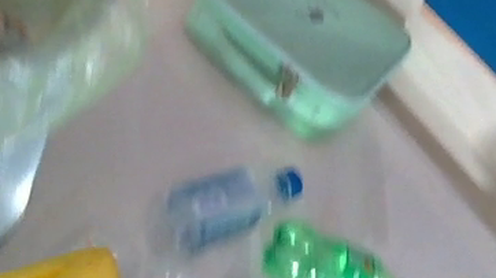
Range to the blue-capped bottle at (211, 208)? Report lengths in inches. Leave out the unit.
19.3
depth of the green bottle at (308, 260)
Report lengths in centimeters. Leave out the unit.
51.3
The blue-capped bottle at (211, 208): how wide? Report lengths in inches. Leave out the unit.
2.4
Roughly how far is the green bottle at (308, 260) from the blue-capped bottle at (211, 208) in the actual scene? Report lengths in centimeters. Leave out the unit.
10.7
